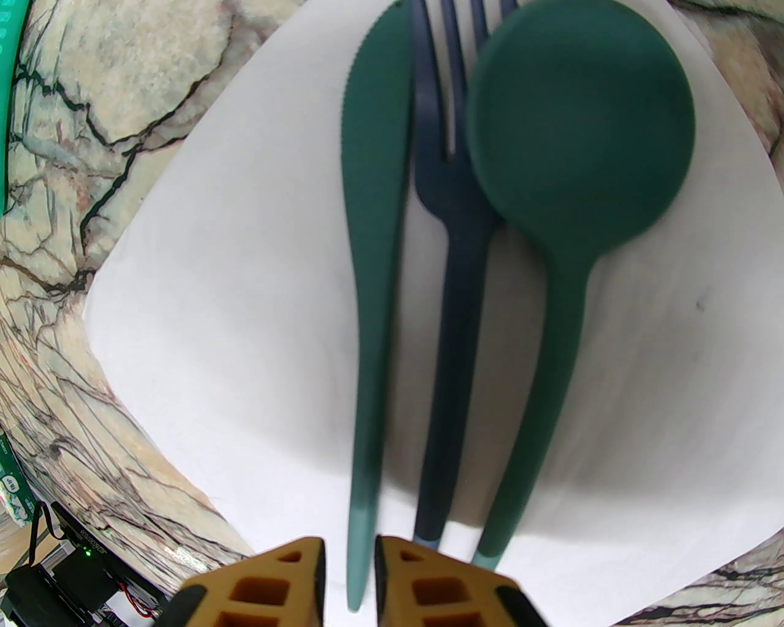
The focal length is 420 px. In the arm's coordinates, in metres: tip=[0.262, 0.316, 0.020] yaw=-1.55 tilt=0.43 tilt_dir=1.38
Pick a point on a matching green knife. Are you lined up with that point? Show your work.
Matching green knife: pixel (376, 101)
Spot straight below the gripper: (384, 484)
Gap right in the image ≈ -0.004 m
Gap up in the image ≈ 0.090 m
Image right, in the arm's axes = (cos(yaw), sin(yaw)) = (cos(-1.55), sin(-1.55)) = (0.021, -1.000)
Image up, in the arm's axes = (-sin(yaw), cos(yaw)) = (1.000, 0.021)
Move = gap right × image right + gap up × image up = -0.004 × (0.021, -1.000) + 0.090 × (1.000, 0.021) = (0.090, 0.006) m
New position = tip + move = (0.262, 0.316) + (0.090, 0.006) = (0.352, 0.322) m
Distance to move = √(0.090² + 0.006²) = 0.090 m
Lined up (within 0.02 m)? 0.090 ≥ 0.02, so no
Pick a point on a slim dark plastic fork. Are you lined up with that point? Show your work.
Slim dark plastic fork: pixel (450, 192)
Spot straight below the gripper: (384, 484)
Gap right in the image ≈ 0.011 m
Gap up in the image ≈ 0.073 m
Image right, in the arm's axes = (cos(yaw), sin(yaw)) = (cos(-1.55), sin(-1.55)) = (0.021, -1.000)
Image up, in the arm's axes = (-sin(yaw), cos(yaw)) = (1.000, 0.021)
Move = gap right × image right + gap up × image up = 0.011 × (0.021, -1.000) + 0.073 × (1.000, 0.021) = (0.073, -0.009) m
New position = tip + move = (0.262, 0.316) + (0.073, -0.009) = (0.335, 0.307) m
Distance to move = √(0.073² + (-0.009)²) = 0.074 m
Lined up (within 0.02 m)? 0.074 ≥ 0.02, so no
